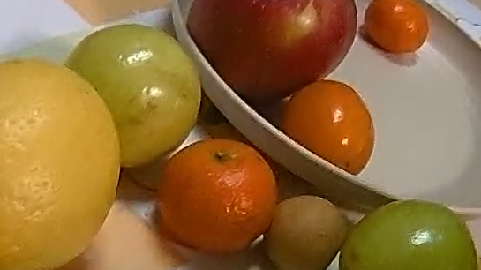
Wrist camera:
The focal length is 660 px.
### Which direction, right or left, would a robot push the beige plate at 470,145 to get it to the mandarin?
left

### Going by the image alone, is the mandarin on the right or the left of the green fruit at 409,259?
left

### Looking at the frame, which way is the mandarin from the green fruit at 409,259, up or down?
up

